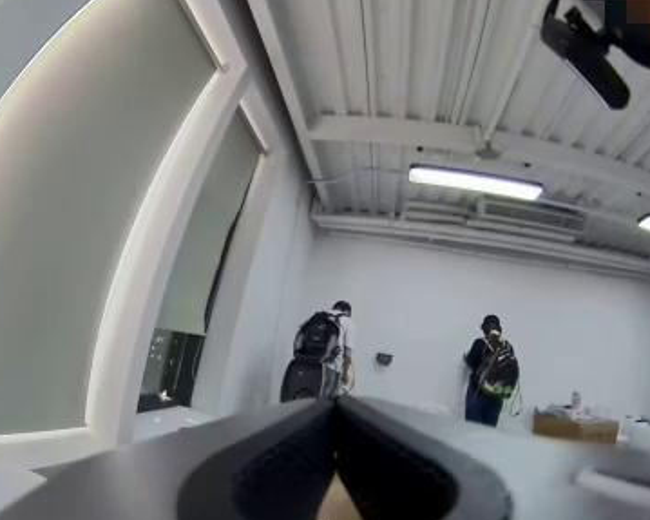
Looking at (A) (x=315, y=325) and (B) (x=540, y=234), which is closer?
(A) (x=315, y=325)

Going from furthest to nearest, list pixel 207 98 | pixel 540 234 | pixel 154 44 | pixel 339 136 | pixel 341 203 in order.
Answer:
pixel 341 203 → pixel 540 234 → pixel 339 136 → pixel 207 98 → pixel 154 44

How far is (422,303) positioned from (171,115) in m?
2.892

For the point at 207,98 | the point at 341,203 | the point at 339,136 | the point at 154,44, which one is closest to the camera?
the point at 154,44

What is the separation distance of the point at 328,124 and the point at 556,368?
3.618 meters

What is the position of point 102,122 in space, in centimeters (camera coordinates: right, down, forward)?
(-87.3, -54.6, 83.6)

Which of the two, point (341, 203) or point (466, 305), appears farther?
point (341, 203)

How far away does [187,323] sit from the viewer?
1.605 metres

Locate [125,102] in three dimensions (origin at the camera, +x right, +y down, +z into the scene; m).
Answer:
(-0.838, -0.669, 0.914)

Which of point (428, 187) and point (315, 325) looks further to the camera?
point (428, 187)

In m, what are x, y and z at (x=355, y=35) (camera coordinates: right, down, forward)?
(0.187, -1.402, 1.422)

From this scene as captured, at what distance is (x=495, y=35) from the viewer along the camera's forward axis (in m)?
1.213

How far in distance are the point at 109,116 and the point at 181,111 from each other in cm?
44.7

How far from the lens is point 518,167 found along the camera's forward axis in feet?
6.905

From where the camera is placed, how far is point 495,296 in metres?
2.891

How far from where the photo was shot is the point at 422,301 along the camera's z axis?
3000 millimetres

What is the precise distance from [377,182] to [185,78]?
82.21 inches

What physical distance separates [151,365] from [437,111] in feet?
8.829

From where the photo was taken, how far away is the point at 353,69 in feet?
5.455

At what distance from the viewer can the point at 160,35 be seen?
955 mm

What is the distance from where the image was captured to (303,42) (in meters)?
1.508

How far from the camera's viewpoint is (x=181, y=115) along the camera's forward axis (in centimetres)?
125.1

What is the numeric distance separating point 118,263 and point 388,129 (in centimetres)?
196.2
